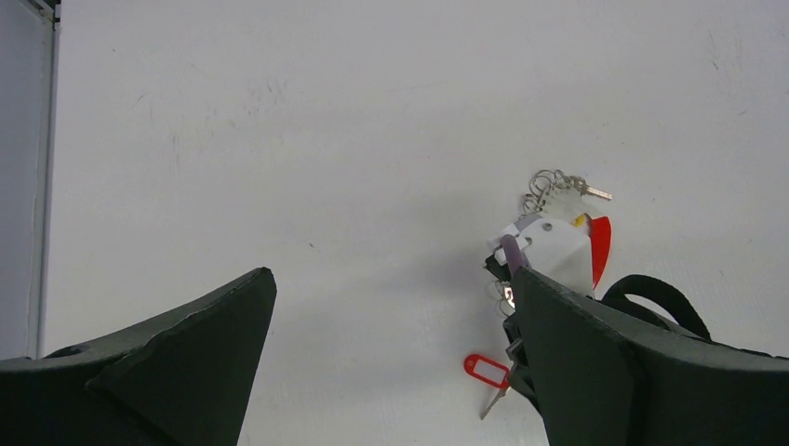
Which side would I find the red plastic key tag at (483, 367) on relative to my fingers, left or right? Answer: Pretty sure it's right.
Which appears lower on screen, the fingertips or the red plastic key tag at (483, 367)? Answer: In the photo, the red plastic key tag at (483, 367) appears lower than the fingertips.
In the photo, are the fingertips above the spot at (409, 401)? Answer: Yep.
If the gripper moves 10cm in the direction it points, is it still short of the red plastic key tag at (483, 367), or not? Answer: nope
